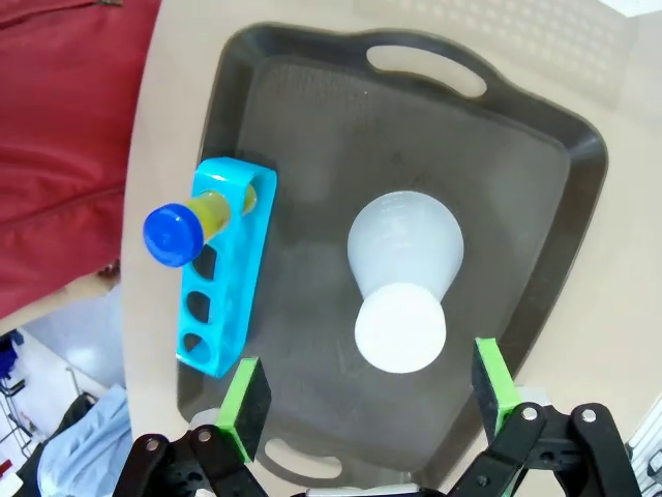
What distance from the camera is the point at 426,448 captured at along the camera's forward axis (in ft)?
1.11

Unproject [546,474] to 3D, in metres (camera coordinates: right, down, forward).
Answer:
(0.244, 0.252, 0.329)

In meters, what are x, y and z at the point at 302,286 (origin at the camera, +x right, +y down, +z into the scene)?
(-0.026, 0.026, 0.308)

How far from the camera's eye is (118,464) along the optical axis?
1.20m

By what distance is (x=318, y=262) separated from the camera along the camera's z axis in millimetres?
299

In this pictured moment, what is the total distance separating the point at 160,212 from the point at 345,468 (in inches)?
12.59

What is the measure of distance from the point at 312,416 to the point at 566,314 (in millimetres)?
256

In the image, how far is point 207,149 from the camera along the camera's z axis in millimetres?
260

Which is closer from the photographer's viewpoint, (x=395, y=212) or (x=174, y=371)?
(x=395, y=212)

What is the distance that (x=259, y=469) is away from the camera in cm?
40.4

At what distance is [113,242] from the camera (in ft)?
1.24

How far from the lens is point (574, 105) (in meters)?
0.22

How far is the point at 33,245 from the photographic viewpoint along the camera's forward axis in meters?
0.28

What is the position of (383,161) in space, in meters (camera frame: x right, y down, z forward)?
(0.036, -0.067, 0.265)

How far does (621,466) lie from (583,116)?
25.7cm

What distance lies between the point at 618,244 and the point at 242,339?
1.091 ft

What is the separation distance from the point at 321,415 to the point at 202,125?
11.39 inches

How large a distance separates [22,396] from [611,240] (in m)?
3.75

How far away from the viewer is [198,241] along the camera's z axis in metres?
0.19

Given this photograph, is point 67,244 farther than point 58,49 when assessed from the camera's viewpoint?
Yes

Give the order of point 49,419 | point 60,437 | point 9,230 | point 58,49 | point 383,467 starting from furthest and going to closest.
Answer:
point 49,419 > point 60,437 > point 383,467 > point 9,230 > point 58,49

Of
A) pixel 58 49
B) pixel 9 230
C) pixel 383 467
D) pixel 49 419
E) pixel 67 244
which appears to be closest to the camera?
pixel 58 49
